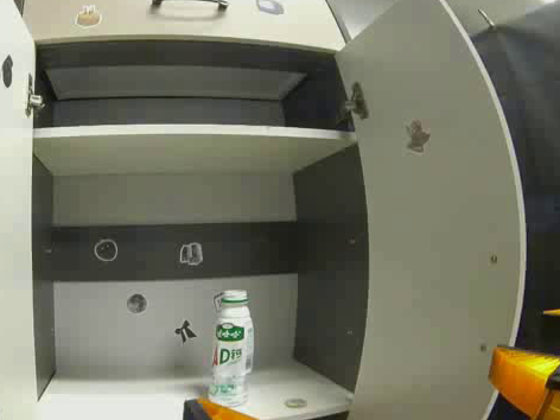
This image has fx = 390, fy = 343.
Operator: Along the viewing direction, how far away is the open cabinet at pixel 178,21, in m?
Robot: ~0.51 m
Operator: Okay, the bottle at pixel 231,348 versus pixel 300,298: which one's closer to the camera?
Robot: the bottle at pixel 231,348
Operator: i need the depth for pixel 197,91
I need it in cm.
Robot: ~73 cm
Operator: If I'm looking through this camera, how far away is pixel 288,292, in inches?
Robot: ~32 in
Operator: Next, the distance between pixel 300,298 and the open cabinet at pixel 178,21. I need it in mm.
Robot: ~622 mm
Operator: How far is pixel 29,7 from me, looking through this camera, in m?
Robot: ~0.43 m
